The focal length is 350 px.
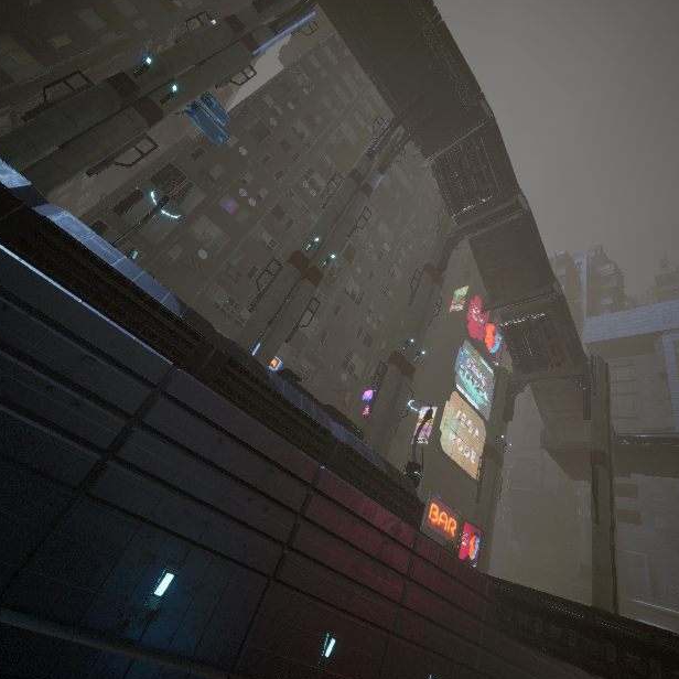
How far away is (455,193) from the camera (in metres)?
26.8

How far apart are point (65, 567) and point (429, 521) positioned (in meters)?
29.0

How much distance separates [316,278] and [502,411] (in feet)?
70.5

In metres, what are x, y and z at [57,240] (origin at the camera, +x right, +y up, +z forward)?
(-7.41, 2.60, 9.21)

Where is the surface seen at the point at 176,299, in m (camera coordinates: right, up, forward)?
(-5.29, 1.31, 11.43)

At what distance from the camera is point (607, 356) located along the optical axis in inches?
2023

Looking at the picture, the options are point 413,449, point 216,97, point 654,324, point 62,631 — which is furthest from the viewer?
point 654,324

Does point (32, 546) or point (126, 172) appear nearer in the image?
point (32, 546)

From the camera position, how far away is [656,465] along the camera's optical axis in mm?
29227

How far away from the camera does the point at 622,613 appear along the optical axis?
3302 cm

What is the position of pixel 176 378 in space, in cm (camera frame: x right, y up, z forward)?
(-458, -110, 992)

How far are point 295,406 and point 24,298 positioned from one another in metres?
8.27

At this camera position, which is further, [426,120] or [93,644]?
[426,120]

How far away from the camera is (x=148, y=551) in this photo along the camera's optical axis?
8873mm

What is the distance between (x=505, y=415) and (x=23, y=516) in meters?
31.6

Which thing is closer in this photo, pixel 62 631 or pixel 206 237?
pixel 62 631

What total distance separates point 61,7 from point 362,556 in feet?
109

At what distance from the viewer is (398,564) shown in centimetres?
1394

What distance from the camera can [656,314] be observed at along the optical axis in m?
49.2

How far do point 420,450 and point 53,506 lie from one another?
30312 mm

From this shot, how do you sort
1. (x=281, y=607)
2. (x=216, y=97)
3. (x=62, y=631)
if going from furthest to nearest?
(x=216, y=97) > (x=281, y=607) > (x=62, y=631)

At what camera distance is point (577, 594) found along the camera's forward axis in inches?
1415

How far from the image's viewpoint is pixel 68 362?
8396 millimetres
